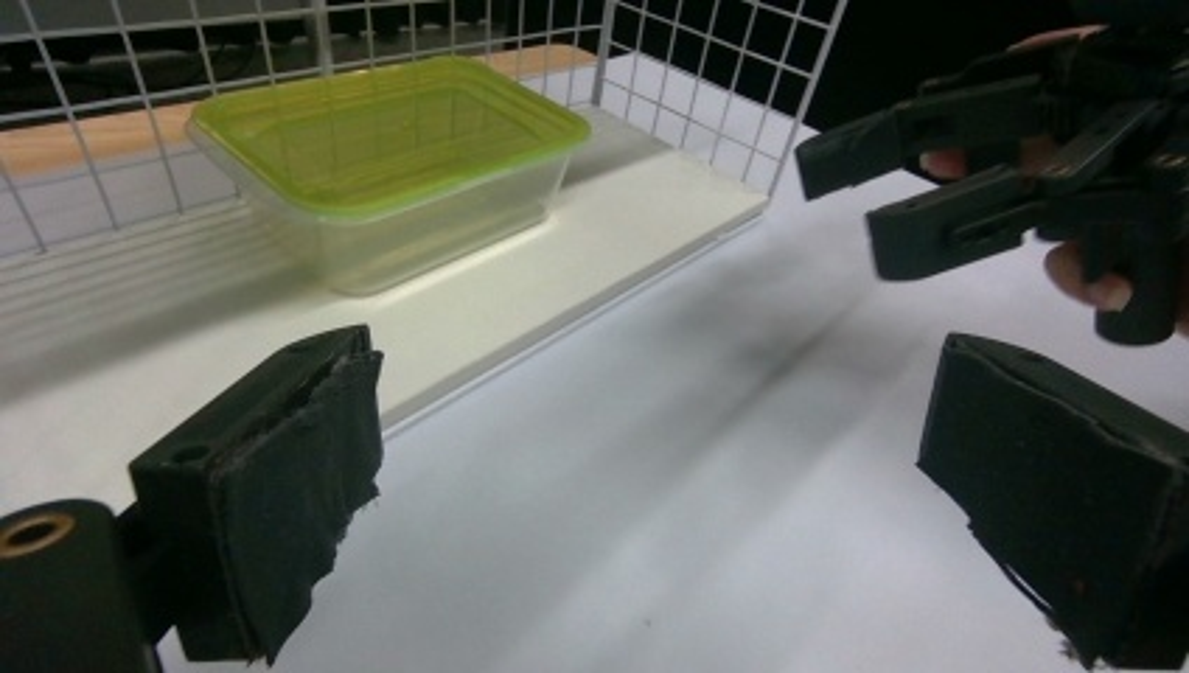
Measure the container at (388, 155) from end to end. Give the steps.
Physical size ≈ 14.4 cm
Edges: (250, 202), (584, 145)
Size in pixels = √((584 - 250)² + (202 - 145)²) = 339 px
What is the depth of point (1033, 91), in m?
0.205
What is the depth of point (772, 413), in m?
0.265
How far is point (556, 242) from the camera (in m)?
0.311
